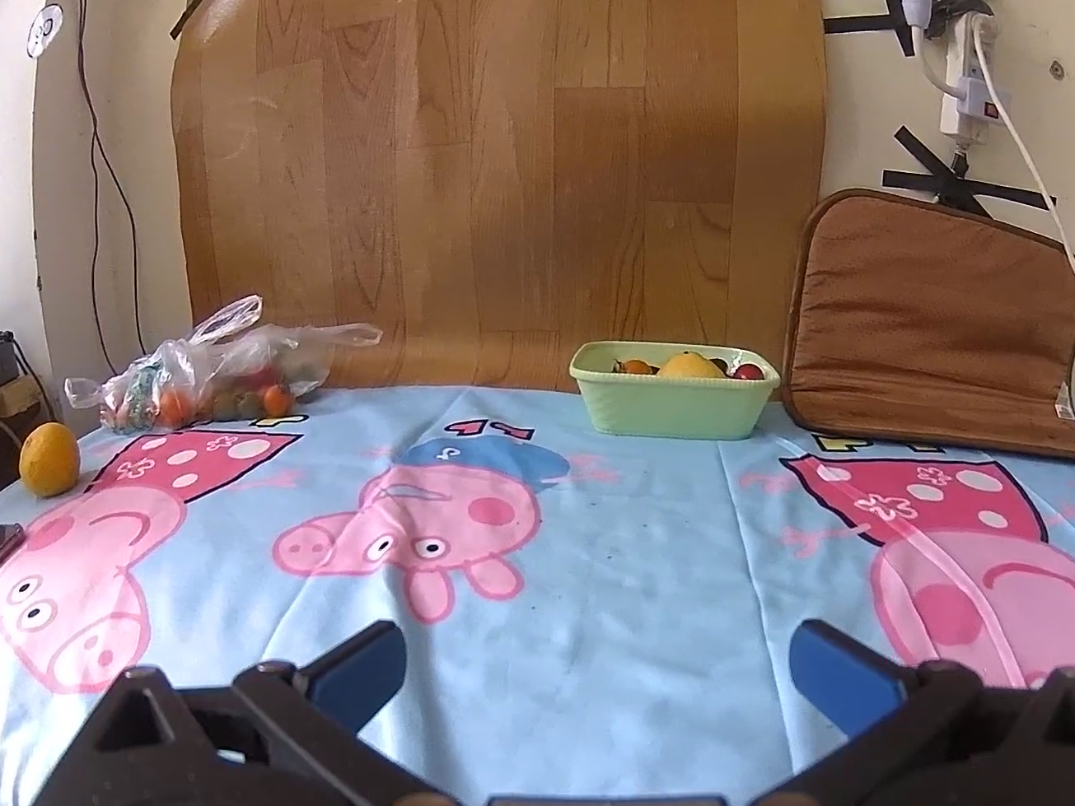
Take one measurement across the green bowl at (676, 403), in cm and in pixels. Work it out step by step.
True span ≈ 15.5 cm
Opposite edges: (577, 385), (770, 395)
Apparent span = sqrt((770 - 577)^2 + (395 - 385)^2) = 193 px
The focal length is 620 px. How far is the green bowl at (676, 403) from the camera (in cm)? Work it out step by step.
Depth = focal length * true span / apparent span = 620 * 15.5 / 193 = 49.8 cm
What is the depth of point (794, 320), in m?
0.612
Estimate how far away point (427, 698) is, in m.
0.233
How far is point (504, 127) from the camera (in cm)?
53.8
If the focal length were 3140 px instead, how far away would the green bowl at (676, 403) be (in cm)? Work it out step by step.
Depth = focal length * true span / apparent span = 3140 * 15.5 / 193 = 252.2 cm
